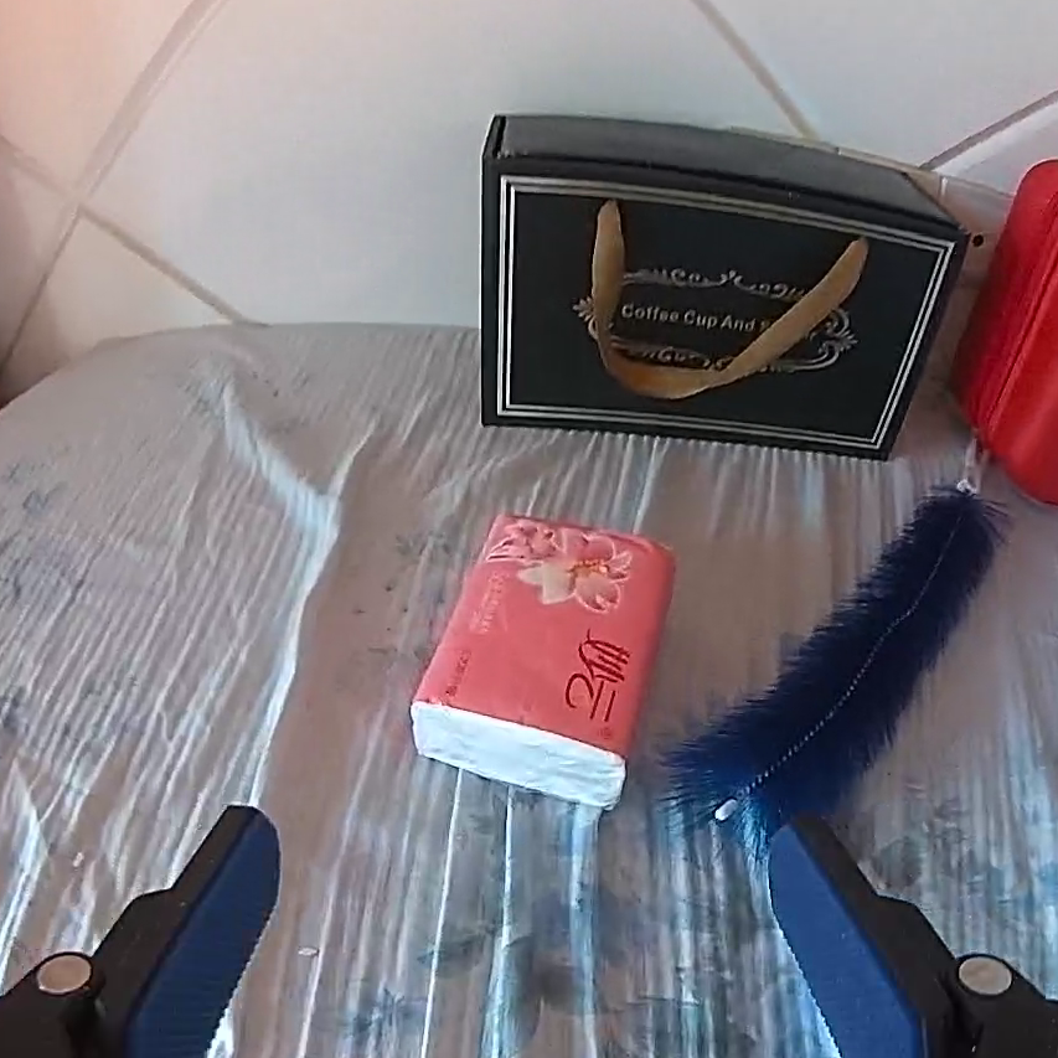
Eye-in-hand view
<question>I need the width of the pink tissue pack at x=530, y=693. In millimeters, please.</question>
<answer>My estimate is 86 mm.</answer>
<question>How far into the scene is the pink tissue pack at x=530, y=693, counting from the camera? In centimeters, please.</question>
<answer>About 29.9 cm.</answer>
